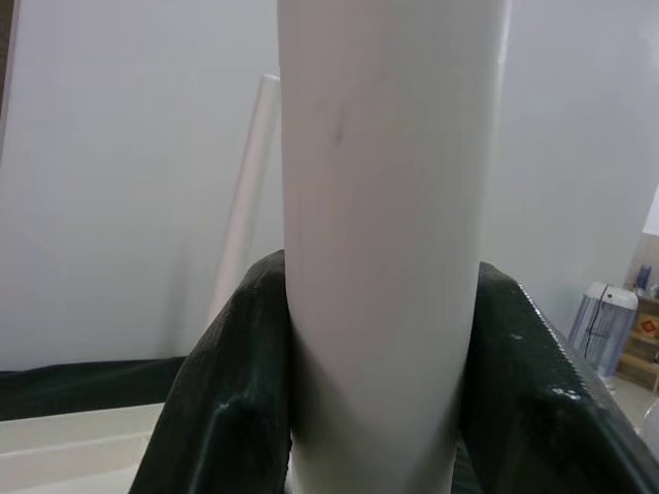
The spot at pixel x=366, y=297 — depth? 5.8 cm from the camera.
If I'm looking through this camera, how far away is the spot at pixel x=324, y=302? Looks like 6.1 cm.
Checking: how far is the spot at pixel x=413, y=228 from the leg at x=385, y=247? Approximately 0.4 cm.
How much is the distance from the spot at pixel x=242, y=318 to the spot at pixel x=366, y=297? Best guess: 1.9 cm.
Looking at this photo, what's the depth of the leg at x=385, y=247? Estimated at 5.6 cm.
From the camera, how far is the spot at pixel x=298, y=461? About 7.1 cm.
